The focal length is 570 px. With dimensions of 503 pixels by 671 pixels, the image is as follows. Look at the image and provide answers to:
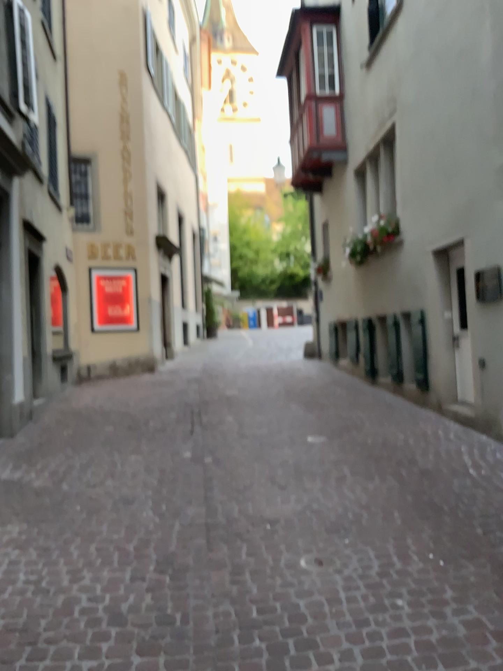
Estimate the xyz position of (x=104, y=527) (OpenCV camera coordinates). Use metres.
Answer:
(-0.95, 1.24, 3.63)

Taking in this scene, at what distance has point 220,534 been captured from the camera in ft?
11.5

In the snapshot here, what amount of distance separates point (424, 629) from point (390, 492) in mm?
1659

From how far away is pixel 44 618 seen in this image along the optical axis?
102 inches

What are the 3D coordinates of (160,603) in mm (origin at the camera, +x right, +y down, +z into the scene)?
(-448, 1300, 2730)

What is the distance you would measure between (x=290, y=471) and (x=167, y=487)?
101cm

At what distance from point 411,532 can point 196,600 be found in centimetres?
138

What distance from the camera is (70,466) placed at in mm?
4816

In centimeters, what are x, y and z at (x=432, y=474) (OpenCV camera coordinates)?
(138, 108, 433)

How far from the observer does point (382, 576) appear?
2861 millimetres

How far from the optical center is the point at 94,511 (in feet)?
12.8

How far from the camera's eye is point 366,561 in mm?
3043

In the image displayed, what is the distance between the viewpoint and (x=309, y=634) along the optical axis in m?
2.43

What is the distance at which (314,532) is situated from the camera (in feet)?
11.4

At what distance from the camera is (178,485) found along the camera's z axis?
4.43 meters
